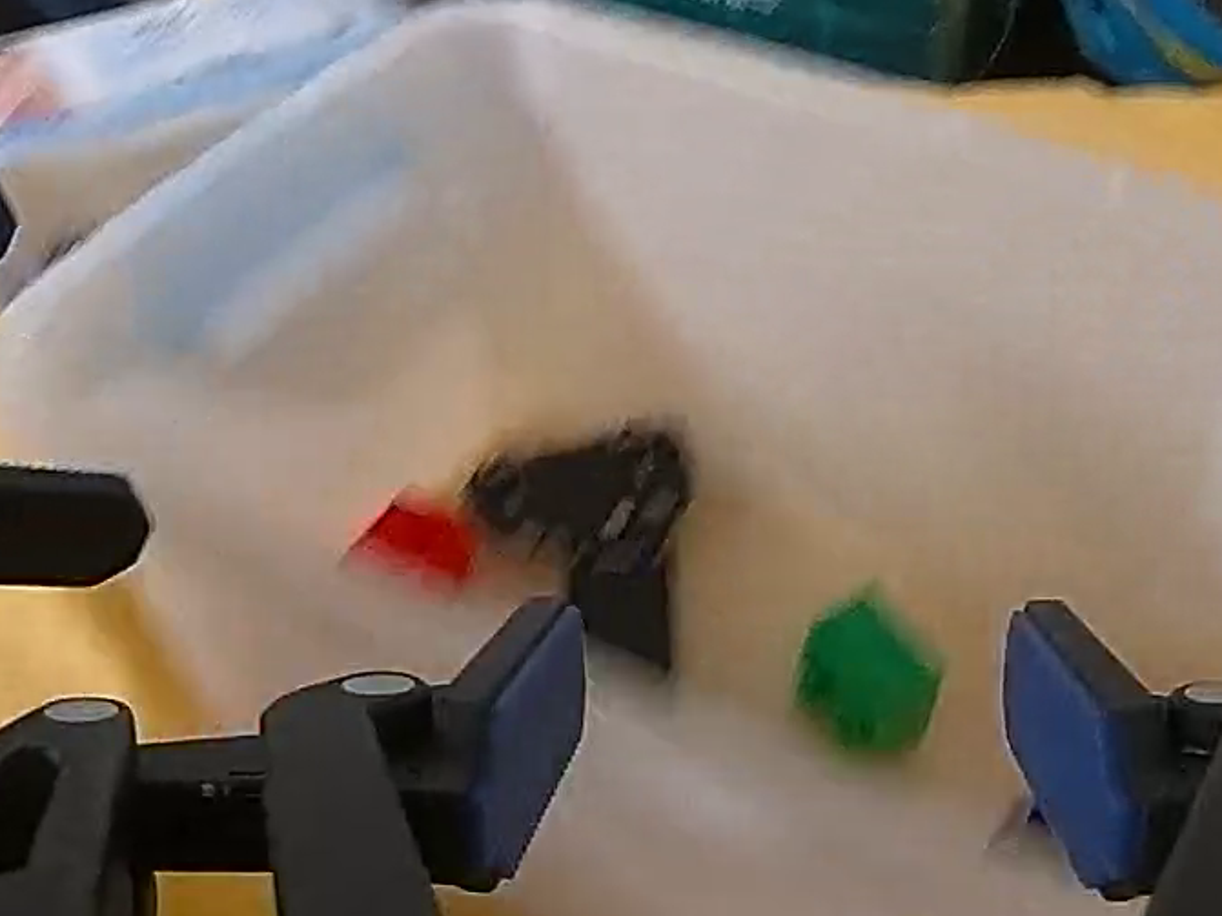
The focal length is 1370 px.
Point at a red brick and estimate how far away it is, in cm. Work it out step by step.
Position in the image: (419, 543)
Edges: (367, 521), (480, 552)
Size in the image = √((480 - 367)² + (552 - 521)²) = 117 px
Physical size ≈ 3.1 cm
Distance from the camera = focal length × physical size / size in the image = 1370 × 3.1 / 117 = 36.3 cm
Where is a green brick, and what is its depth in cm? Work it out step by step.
Position in the image: (865, 671)
Edges: (815, 623), (918, 743)
Size in the image = √((918 - 815)² + (743 - 623)²) = 158 px
Physical size ≈ 3.9 cm
Distance from the camera = focal length × physical size / size in the image = 1370 × 3.9 / 158 = 33.8 cm
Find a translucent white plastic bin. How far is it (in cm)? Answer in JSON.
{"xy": [998, 257], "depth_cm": 30.5}
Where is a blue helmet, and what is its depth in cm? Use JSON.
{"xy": [1181, 2], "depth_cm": 49.7}
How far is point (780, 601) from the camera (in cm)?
35.0
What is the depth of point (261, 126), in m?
0.281
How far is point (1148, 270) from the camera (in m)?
0.290
